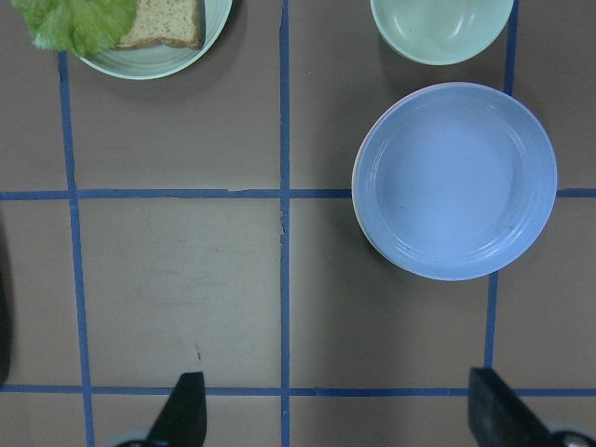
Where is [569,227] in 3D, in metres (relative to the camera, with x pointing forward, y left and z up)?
(0.488, -0.304, -0.006)

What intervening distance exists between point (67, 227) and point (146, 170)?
114mm

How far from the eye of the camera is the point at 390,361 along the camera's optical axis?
0.511m

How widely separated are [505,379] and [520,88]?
337 mm

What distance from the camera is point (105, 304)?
505mm

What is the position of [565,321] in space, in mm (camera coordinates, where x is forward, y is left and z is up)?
(502, -308, -116)

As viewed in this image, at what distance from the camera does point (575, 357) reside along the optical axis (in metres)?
0.508

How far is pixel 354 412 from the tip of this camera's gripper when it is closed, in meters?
0.401

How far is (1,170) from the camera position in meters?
0.484

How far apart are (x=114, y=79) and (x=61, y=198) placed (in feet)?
0.481

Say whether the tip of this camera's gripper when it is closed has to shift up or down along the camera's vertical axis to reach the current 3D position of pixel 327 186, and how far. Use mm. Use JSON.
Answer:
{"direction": "up", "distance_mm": 99}

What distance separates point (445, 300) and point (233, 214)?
0.264 metres

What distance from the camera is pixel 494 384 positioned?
132 mm

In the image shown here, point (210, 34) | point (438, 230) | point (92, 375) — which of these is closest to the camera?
point (210, 34)

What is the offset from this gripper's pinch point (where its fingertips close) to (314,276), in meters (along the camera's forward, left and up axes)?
(0.337, -0.002, -0.003)

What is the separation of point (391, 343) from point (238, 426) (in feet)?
0.694

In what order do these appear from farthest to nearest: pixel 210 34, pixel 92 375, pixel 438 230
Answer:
1. pixel 92 375
2. pixel 438 230
3. pixel 210 34

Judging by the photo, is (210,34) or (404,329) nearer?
(210,34)

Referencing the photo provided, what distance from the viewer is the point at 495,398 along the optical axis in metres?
0.126

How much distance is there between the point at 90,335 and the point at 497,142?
1.683 feet

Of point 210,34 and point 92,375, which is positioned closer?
point 210,34

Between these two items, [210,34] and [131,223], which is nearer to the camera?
[210,34]

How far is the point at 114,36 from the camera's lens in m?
0.432

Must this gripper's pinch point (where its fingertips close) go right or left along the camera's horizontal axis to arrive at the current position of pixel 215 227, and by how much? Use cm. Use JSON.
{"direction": "left", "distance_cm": 11.0}

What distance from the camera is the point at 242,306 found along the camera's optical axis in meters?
0.504

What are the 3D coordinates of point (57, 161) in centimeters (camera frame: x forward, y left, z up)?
(48.2, 27.4, 6.9)

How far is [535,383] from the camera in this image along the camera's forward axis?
512 millimetres
